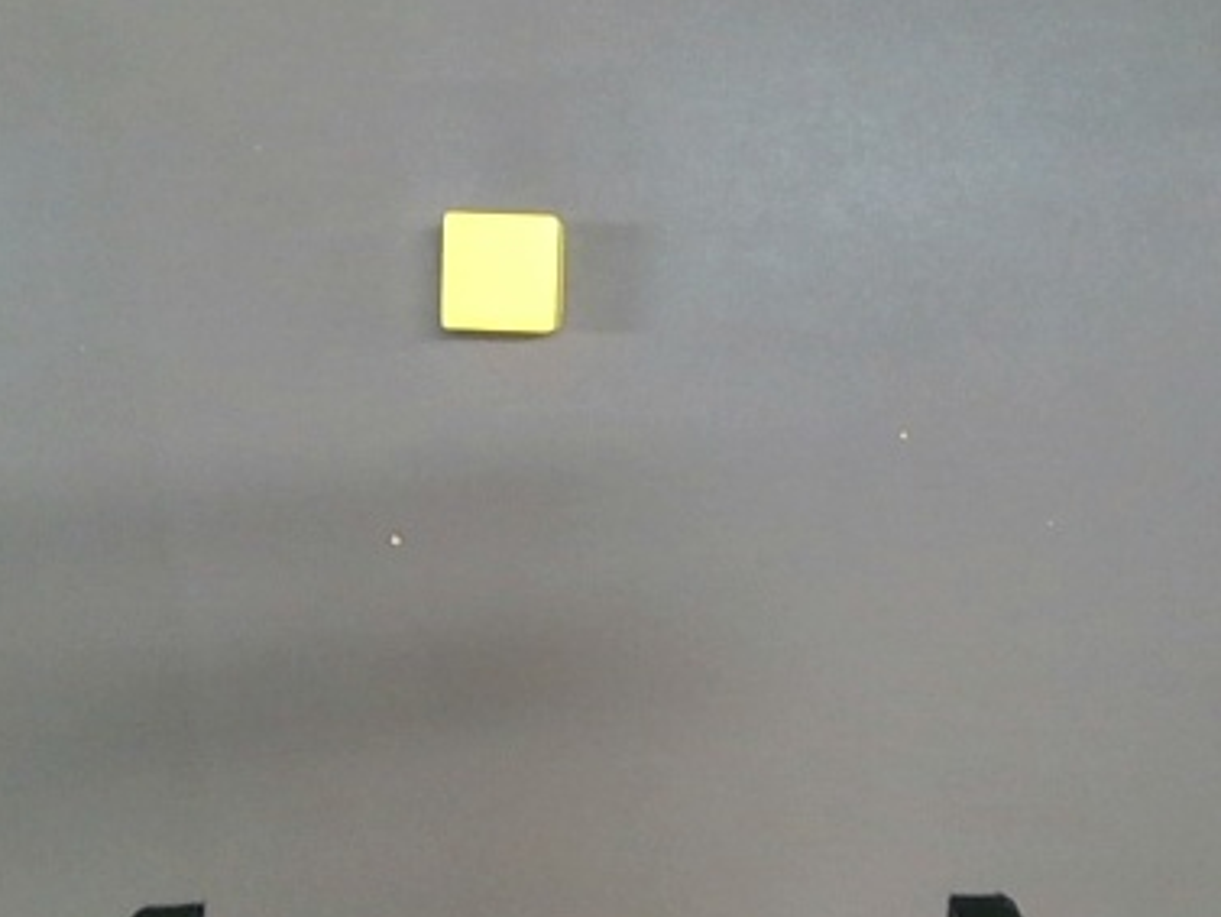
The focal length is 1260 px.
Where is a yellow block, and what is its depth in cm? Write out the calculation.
Position in the image: (506, 257)
Edge pixels: (445, 271), (561, 276)
Size in the image = √((561 - 445)² + (276 - 271)²) = 116 px
Actual size ≈ 5.1 cm
Distance from the camera = focal length × actual size / size in the image = 1260 × 5.1 / 116 = 55.4 cm
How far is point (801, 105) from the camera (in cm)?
57.1
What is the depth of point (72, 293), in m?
0.58
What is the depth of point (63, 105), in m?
0.57
